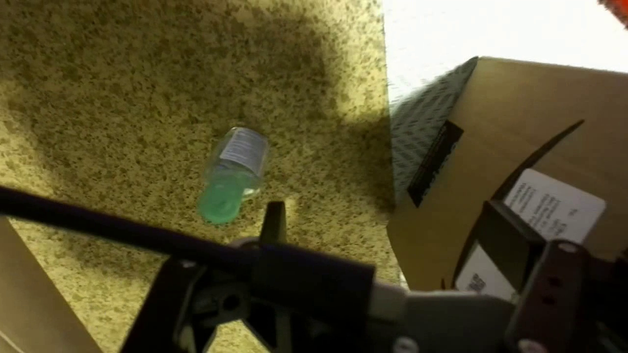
Where in the image do you see a speckled counter, and how far from the camera (in mm)?
Answer:
(123, 98), 289 mm
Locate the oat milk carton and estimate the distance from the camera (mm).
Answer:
I can't spot any oat milk carton.
